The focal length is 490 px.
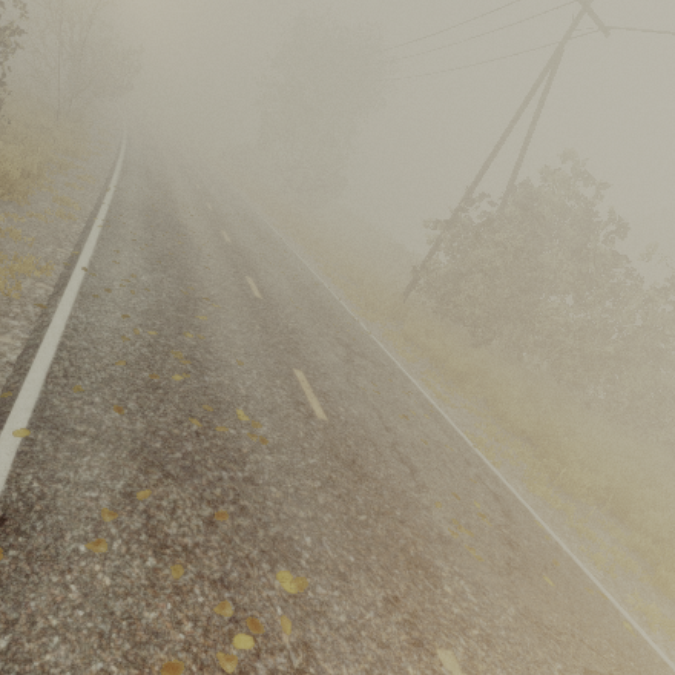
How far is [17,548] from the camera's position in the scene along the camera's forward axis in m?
3.01

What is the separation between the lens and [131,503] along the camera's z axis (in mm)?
3806

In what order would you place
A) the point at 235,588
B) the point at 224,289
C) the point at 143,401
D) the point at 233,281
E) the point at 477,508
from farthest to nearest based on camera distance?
the point at 233,281, the point at 224,289, the point at 477,508, the point at 143,401, the point at 235,588

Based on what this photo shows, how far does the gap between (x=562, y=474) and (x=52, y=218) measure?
11784mm

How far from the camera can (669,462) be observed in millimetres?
16774

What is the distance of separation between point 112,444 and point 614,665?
5534mm

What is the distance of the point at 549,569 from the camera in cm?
623

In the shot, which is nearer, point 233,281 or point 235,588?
point 235,588

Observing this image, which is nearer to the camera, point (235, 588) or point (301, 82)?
point (235, 588)

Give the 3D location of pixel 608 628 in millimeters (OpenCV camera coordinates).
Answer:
(3093, 3369, 5651)

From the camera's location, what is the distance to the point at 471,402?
12.7 metres

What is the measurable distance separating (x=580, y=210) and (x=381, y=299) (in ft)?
27.2

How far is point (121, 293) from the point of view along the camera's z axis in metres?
7.83

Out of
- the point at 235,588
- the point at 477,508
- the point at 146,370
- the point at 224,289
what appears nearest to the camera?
the point at 235,588

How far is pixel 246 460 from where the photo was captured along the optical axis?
16.7 ft

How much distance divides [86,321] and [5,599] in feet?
14.5

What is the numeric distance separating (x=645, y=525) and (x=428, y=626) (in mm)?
7801

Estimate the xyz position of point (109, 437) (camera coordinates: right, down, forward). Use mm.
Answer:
(-2192, 973, 4446)

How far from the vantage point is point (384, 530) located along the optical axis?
512 centimetres

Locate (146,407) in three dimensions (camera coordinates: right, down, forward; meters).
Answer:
(-2.12, 0.78, 5.18)

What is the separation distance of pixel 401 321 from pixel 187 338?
40.3 feet

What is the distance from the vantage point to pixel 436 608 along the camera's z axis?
438cm

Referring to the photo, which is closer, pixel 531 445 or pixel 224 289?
pixel 224 289
